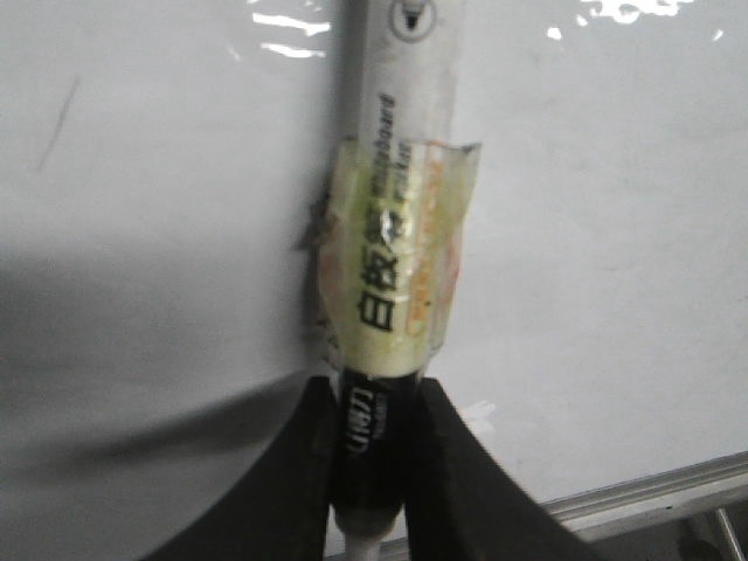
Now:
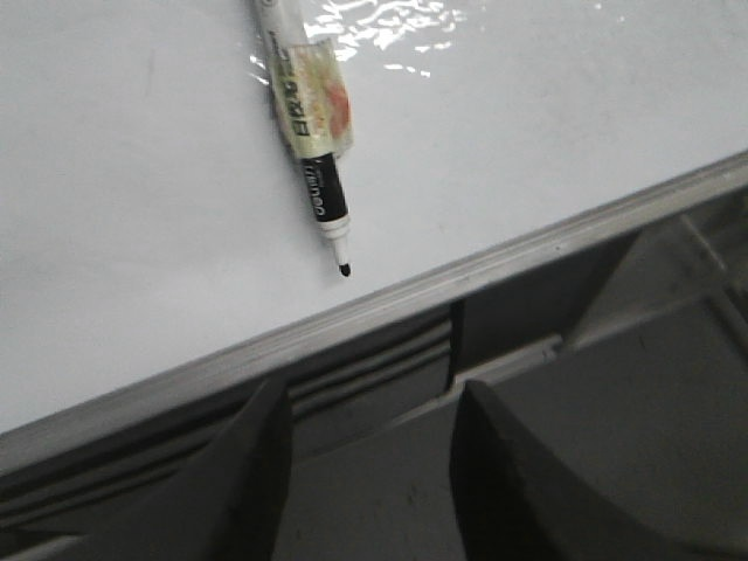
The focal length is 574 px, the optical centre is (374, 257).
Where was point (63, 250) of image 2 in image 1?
out of view
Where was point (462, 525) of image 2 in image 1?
on the gripper
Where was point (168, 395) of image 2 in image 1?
out of view
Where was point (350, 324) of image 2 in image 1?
out of view
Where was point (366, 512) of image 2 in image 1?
out of view
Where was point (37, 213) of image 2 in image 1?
out of view
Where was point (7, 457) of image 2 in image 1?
out of view
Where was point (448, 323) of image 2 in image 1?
hidden
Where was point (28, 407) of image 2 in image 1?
out of view
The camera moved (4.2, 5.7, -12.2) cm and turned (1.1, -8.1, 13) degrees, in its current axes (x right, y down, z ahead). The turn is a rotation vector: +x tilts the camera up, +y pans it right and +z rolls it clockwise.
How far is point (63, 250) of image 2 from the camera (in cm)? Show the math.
Match in image 1: out of view, so can't triangulate
Depth ≈ 24.2 cm
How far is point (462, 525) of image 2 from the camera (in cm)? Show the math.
Match in image 1: it moves with the camera, so can't triangulate
Depth ≈ 10.6 cm
